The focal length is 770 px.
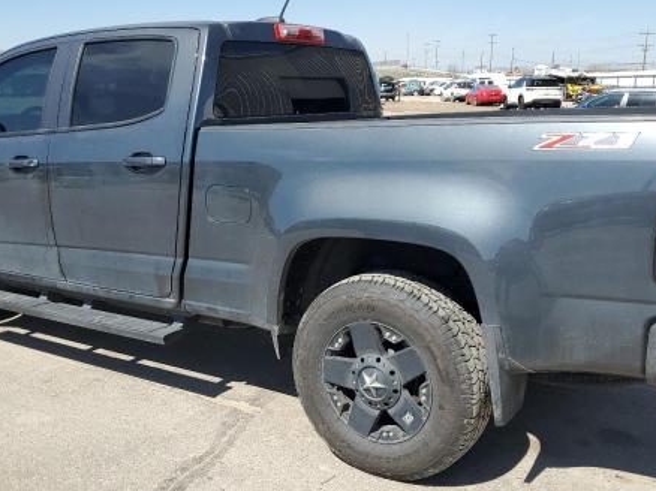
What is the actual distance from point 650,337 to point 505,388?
1.93ft

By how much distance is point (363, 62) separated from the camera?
5.09 metres

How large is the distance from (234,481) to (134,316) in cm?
140

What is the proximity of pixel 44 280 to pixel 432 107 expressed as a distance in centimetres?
4158

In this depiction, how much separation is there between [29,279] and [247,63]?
183cm

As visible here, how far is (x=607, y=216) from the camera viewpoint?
8.68 ft

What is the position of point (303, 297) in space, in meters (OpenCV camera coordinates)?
(-0.12, 0.25, 3.70)

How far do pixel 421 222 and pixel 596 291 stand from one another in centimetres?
68

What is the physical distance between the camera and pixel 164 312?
3.98m

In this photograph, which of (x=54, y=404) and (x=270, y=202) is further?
(x=54, y=404)

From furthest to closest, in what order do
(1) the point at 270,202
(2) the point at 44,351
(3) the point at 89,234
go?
(2) the point at 44,351, (3) the point at 89,234, (1) the point at 270,202

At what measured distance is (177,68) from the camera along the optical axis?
12.7 ft

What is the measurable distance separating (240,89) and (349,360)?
1.59m

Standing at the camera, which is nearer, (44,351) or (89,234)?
(89,234)

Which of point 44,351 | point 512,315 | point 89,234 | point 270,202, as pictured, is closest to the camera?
point 512,315

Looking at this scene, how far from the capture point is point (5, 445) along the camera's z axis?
3.64 metres

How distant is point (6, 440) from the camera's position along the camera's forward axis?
12.1 feet

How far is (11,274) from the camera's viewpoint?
4652mm

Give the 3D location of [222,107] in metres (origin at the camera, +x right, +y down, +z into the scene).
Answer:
(-0.53, -0.69, 3.90)

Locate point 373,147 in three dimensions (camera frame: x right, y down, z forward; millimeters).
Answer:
(183, -393, 3129)

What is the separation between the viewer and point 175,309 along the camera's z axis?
3888 millimetres

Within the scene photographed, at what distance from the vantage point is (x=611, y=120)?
2.67 meters
